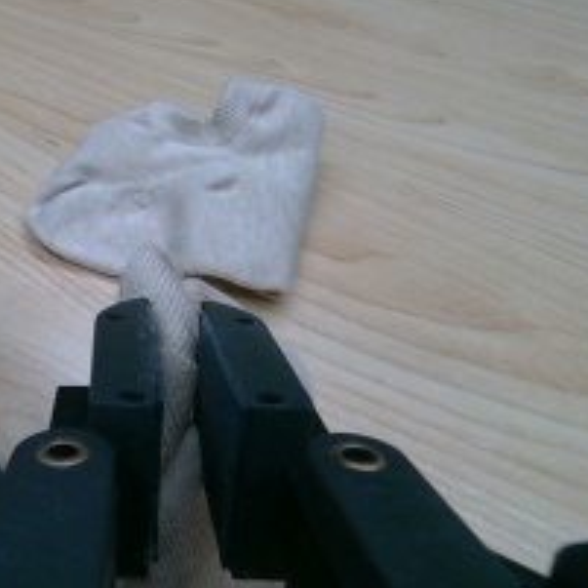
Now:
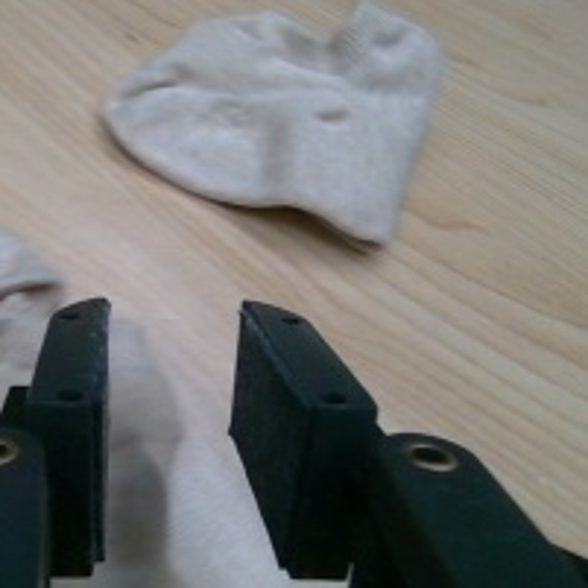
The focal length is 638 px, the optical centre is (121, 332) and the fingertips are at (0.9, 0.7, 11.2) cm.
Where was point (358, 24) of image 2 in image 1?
[230, 101]
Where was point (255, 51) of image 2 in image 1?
[149, 139]
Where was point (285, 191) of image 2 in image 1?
[186, 262]
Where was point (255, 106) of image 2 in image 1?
[155, 188]
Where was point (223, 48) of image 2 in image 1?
[119, 143]
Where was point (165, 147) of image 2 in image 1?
[82, 240]
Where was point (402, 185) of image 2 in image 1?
[295, 234]
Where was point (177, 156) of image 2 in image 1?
[93, 246]
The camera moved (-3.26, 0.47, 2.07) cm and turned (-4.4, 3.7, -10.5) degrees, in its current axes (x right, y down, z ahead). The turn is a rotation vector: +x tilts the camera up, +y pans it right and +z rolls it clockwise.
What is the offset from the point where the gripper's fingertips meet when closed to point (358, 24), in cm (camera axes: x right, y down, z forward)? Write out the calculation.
In image 1: (230, 101)
Lens distortion: small
Corrected for the turn = (230, 101) rotated by (4.4, -3.7, 10.5) degrees = (236, 68)
Shift in x = 236 - 358 = -122 px
Pixels from centre = 236 - 121 = 115 px
Depth = (focal length * move right - pixels from centre * move ahead) / shift = (638 * (-3.26) - 115 * 2.07) / (-122) = (-2079.88 - 238.05) / (-122) = -2317.93 / (-122) = 19.0 cm
Right of the camera = (x - centre x) * depth / focal length = (358 - 121) * 19.0 / 638 = 7.1 cm
Down from the camera = (y - centre y) * depth / focal length = (24 - 332) * 19.0 / 638 = -9.2 cm
From the fingertips = (right, down, depth) - fingertips = (7.1, -9.2, 19.0) - (0.9, 0.7, 11.2) = (6.2, -9.9, 7.8) cm
If I closed now, would that point be between the fingertips? no
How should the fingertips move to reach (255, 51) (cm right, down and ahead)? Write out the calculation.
In image 1: (149, 139)
Lens distortion: small
Corrected for the turn = (149, 139) rotated by (4.4, -3.7, 10.5) degrees = (148, 90)
Shift in x = 148 - 255 = -107 px
Pixels from centre = 148 - 121 = 27 px
Depth = (focal length * move right - pixels from centre * move ahead) / shift = (638 * (-3.26) - 27 * 2.07) / (-107) = (-2079.88 - 55.89) / (-107) = -2135.77 / (-107) = 20.0 cm
Right of the camera = (x - centre x) * depth / focal length = (255 - 121) * 20.0 / 638 = 4.2 cm
Down from the camera = (y - centre y) * depth / focal length = (51 - 332) * 20.0 / 638 = -8.8 cm
From the fingertips = (right, down, depth) - fingertips = (4.2, -8.8, 20.0) - (0.9, 0.7, 11.2) = (3.3, -9.5, 8.8) cm
If I closed now, would that point be between the fingertips? no
